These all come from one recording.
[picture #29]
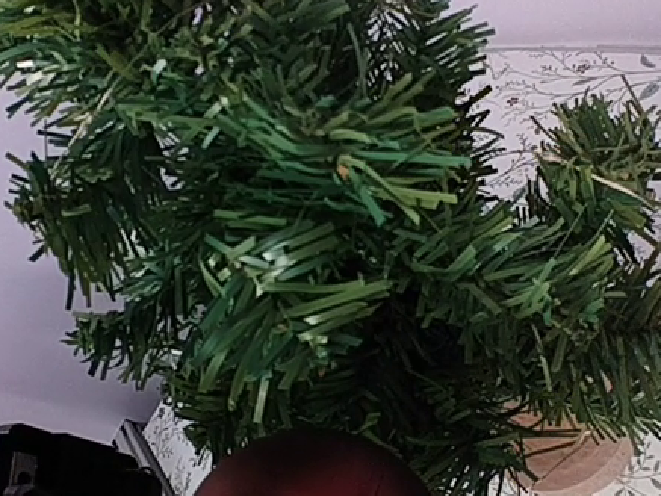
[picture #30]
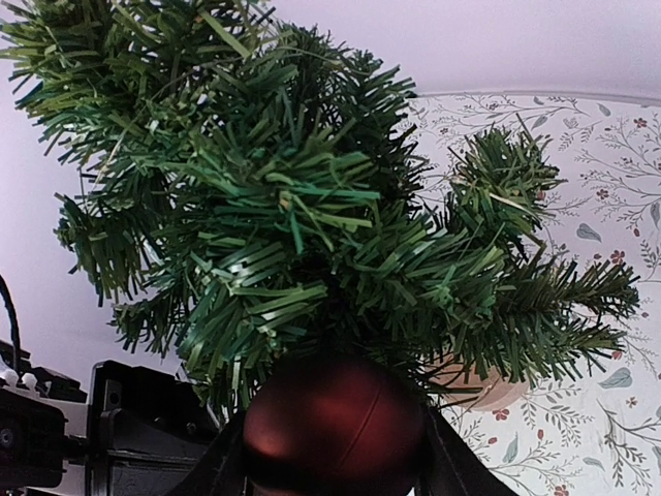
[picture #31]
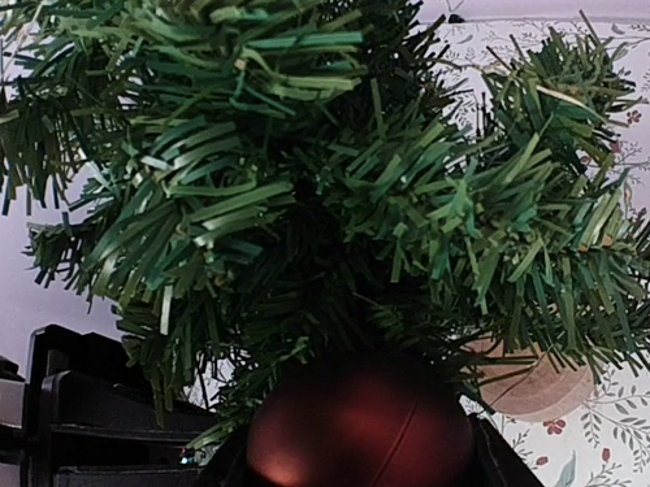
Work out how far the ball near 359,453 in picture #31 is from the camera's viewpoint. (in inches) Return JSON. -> {"value_in": 2.6}
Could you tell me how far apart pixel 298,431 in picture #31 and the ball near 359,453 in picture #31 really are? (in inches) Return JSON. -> {"value_in": 0.4}
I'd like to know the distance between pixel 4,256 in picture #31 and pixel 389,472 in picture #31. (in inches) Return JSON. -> {"value_in": 28.9}
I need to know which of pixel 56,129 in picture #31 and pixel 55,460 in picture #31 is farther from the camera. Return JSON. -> {"value": "pixel 55,460 in picture #31"}
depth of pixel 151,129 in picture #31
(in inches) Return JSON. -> {"value_in": 3.5}
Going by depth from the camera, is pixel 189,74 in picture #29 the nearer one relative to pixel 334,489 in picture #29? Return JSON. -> {"value": false}
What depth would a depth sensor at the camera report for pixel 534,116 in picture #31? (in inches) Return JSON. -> {"value_in": 3.8}
